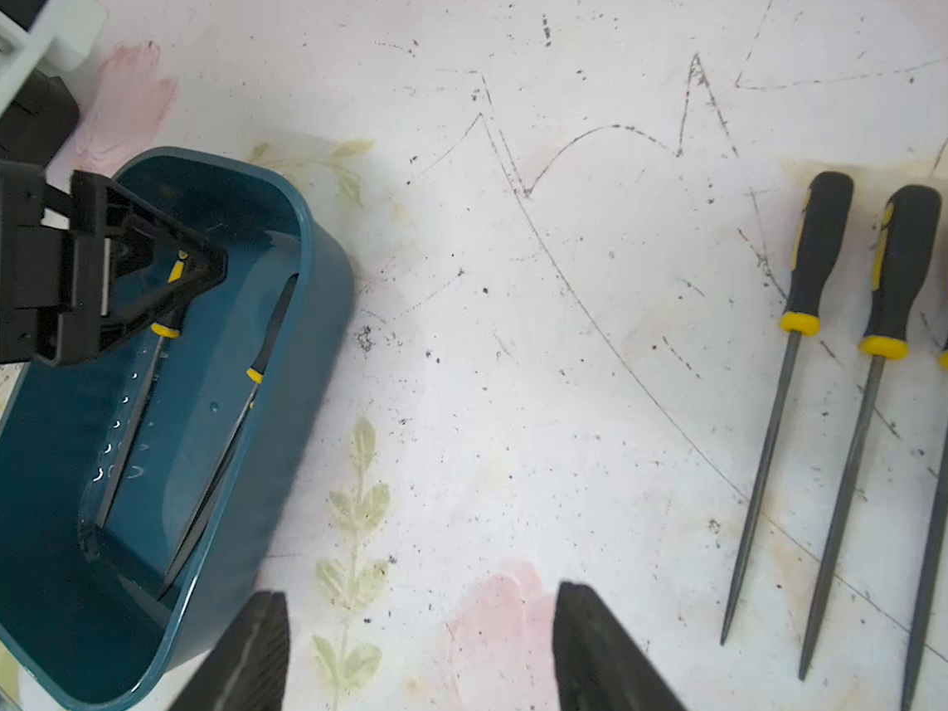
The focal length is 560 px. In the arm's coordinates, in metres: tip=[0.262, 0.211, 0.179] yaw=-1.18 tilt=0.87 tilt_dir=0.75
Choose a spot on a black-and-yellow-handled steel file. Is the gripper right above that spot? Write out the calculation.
Black-and-yellow-handled steel file: at (828, 202)
Where the gripper would land: (566, 552)
Error right in the image ≈ 0.115 m
Error up in the image ≈ 0.124 m
Image right, in the arm's axes = (cos(yaw), sin(yaw)) = (cos(-1.18), sin(-1.18)) = (0.381, -0.925)
Image up, in the arm's axes = (-sin(yaw), cos(yaw)) = (0.925, 0.381)
Move = error right × image right + error up × image up = 0.115 × (0.381, -0.925) + 0.124 × (0.925, 0.381) = (0.159, -0.059) m
New position = tip + move = (0.262, 0.211) + (0.159, -0.059) = (0.421, 0.152) m
Distance to move = √(0.159² + (-0.059)²) = 0.170 m
Lined up (within 0.02 m)? 0.170 ≥ 0.02, so no
